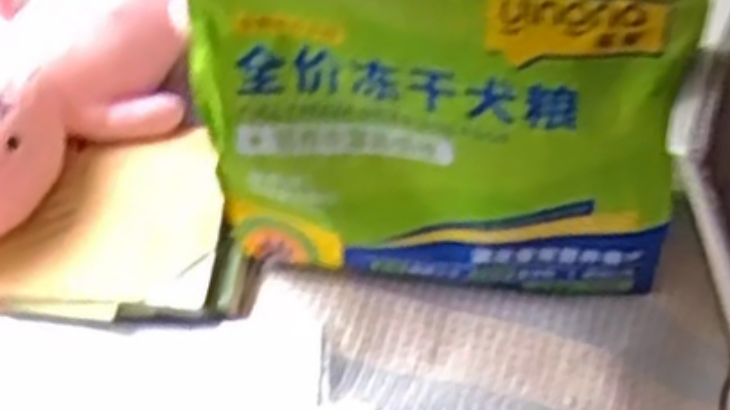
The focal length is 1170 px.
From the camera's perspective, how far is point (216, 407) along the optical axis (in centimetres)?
80.3

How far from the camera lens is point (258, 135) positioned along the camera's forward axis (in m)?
0.758

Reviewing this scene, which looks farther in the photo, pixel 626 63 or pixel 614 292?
pixel 614 292

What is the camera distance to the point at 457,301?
2.752 ft

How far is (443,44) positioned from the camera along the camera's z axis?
68.9 cm

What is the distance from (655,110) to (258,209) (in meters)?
0.284

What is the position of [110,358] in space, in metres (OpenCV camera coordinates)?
(-0.177, 0.106, 0.831)

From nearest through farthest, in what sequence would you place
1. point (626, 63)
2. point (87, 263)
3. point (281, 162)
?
point (626, 63) < point (281, 162) < point (87, 263)

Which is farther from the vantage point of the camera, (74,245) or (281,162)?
(74,245)

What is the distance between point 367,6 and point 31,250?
0.345m

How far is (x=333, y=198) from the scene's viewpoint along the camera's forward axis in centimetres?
78.2

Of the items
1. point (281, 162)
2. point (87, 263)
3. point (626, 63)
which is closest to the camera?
point (626, 63)

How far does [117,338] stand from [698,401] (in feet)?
1.352

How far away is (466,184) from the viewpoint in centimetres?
75.7

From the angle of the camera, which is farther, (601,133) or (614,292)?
(614,292)

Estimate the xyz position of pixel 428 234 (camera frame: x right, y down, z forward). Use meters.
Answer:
(0.043, 0.020, 0.791)

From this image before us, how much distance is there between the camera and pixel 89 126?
0.910 metres

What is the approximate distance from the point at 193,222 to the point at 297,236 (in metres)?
0.081

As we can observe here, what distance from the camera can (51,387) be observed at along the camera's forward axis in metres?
0.824

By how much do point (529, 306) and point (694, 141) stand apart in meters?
0.208

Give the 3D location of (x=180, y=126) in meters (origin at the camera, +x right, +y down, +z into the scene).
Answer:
(-0.145, -0.062, 0.927)

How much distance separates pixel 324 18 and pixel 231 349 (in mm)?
258

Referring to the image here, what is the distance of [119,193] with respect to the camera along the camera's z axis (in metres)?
0.897
